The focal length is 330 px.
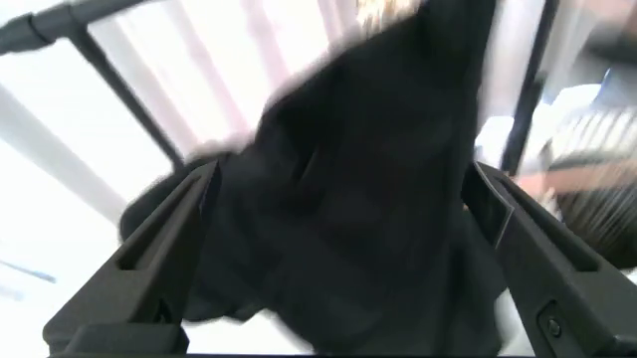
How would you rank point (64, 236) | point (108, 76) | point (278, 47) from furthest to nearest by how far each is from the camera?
1. point (64, 236)
2. point (278, 47)
3. point (108, 76)

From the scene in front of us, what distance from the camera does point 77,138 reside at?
0.916 m

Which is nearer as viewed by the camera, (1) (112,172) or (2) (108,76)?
(2) (108,76)

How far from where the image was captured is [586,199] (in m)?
1.042

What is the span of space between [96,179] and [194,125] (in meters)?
0.365

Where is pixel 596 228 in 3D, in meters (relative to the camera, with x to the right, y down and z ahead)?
(0.893, 0.157, 1.022)

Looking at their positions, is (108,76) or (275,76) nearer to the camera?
(108,76)

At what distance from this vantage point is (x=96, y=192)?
106.6 centimetres

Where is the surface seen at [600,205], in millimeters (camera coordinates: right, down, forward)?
(901, 83, 1016)

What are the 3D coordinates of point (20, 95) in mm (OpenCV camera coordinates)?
(-737, -208, 799)

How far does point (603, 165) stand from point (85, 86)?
1.487 meters

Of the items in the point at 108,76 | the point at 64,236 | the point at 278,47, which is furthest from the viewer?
the point at 64,236

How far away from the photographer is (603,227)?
3.303ft

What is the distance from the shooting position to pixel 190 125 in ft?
3.342

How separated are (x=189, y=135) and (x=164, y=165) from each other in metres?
0.126

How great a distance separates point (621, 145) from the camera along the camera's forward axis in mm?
919

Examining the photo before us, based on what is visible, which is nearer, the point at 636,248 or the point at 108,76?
the point at 108,76

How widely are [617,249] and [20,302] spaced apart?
2.242 meters

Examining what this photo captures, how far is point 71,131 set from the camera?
0.897 metres

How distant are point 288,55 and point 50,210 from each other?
91.8 centimetres

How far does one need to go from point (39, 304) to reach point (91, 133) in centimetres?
104.2

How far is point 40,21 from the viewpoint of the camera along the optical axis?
0.365m

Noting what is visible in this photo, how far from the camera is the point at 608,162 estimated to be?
3.161 ft
